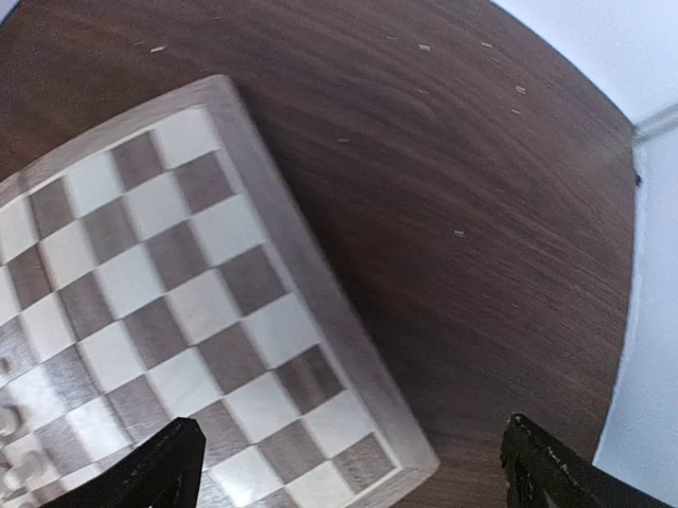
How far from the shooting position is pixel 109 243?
0.165 metres

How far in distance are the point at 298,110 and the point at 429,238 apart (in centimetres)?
12.9

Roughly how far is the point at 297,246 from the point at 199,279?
0.056 metres

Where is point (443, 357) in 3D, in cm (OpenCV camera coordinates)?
(6.8, 7.3, 23.5)

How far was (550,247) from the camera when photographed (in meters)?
0.283

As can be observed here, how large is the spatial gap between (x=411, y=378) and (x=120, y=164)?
0.224m

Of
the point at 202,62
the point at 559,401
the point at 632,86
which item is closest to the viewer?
the point at 202,62

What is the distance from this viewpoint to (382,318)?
228 mm

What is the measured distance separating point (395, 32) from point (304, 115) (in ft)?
0.431

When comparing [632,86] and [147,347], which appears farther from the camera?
[632,86]

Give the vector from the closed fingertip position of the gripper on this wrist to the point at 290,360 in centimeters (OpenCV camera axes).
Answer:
(-3.0, 0.3, 9.1)

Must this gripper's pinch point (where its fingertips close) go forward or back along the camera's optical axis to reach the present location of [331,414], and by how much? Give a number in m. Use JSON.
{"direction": "forward", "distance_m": 0.091}

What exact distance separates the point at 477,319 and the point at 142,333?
0.219 metres

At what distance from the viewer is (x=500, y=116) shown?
0.293 m

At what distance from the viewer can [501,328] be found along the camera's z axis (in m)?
0.253

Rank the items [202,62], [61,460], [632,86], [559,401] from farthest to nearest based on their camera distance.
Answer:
1. [632,86]
2. [559,401]
3. [202,62]
4. [61,460]

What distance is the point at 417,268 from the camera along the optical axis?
0.791ft

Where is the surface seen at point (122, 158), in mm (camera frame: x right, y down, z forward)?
(-127, -53, 174)

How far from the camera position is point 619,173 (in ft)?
1.136

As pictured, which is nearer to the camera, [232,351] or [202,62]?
[232,351]

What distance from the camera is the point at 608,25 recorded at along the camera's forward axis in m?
0.312

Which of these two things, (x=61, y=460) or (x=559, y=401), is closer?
(x=61, y=460)

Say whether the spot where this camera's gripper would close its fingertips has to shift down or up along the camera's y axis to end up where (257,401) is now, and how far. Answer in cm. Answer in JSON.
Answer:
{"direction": "down", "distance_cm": 2.4}

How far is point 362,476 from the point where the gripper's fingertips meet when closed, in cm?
11.8

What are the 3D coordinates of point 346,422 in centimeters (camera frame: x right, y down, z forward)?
(0.1, 9.5, 18.5)

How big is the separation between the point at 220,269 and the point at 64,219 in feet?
0.323

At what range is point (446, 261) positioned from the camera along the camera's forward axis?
9.78 inches
